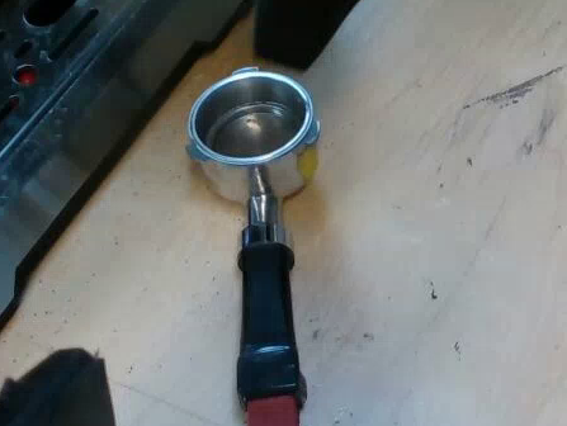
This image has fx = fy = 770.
1. How far away does the surface at <212, 244> sit from the point where this was shot? (in inches) Answer in a sentence.
The camera is separated from the surface at <212, 244> by 14.7 inches.
2. Please report the distance between the lens and the surface at <201, 46>. (in inches) Answer in a sentence.
The z-distance from the camera to the surface at <201, 46> is 16.8 inches.
3. Distance from the table at pixel <504, 223> to the dark handle at pixel <268, 325>? (in inches) Answer in a sentence.
distance from the dark handle at pixel <268, 325> to the table at pixel <504, 223> is roughly 5.1 inches
4. How far is the holder at pixel <264, 274> located from the surface at <109, 270>? (in inches) Answer in a sentence.
The holder at pixel <264, 274> and the surface at <109, 270> are 3.1 inches apart.
